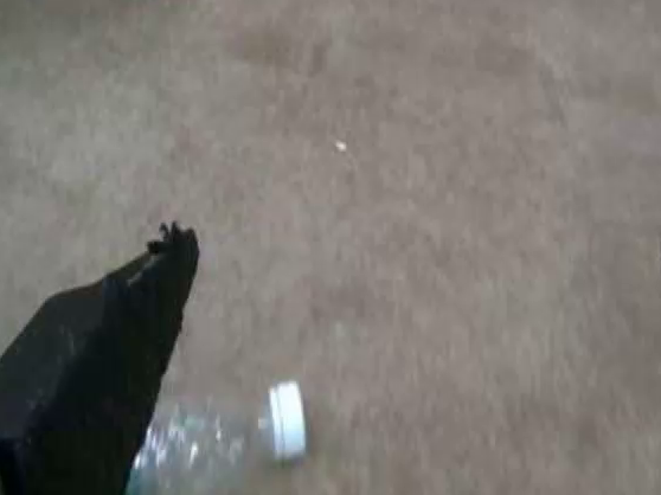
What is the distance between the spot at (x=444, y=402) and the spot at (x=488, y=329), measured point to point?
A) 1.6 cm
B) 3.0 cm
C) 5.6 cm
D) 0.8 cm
C)
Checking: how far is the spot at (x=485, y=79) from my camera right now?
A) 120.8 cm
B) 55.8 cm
B)
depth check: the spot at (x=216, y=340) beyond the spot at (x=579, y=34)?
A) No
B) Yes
A)
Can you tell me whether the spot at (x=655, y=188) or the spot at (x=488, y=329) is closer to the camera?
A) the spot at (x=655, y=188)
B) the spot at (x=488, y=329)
B)
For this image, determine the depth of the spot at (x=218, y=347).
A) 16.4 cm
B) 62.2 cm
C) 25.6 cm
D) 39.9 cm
D)
